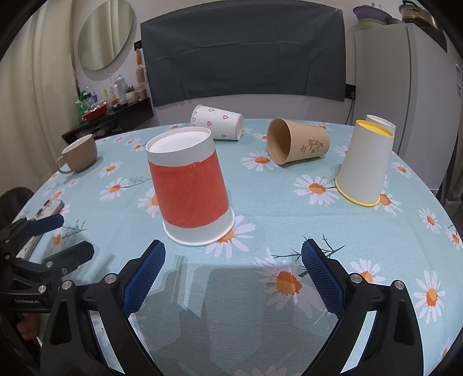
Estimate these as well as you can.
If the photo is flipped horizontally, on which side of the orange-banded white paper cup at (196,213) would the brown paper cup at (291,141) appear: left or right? Left.
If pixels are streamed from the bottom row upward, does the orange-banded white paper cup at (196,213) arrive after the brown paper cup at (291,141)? No.
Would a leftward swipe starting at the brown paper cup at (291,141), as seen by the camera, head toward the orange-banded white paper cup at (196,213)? Yes.
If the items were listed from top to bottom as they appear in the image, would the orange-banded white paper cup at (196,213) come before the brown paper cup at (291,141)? No.
